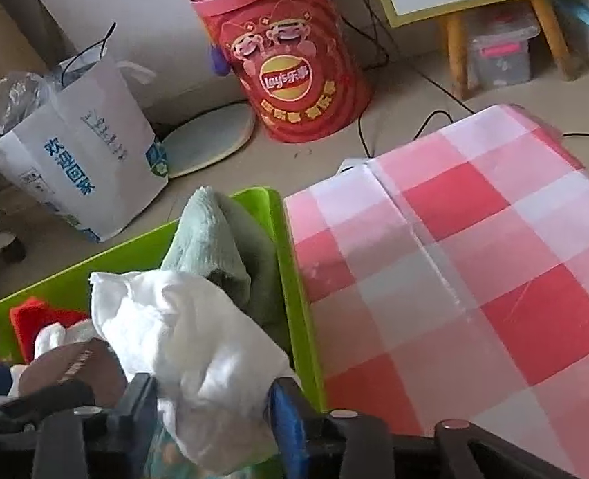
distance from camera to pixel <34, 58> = 120.9 centimeters
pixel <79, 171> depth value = 99.3 centimeters
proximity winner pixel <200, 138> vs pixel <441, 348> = pixel <441, 348>
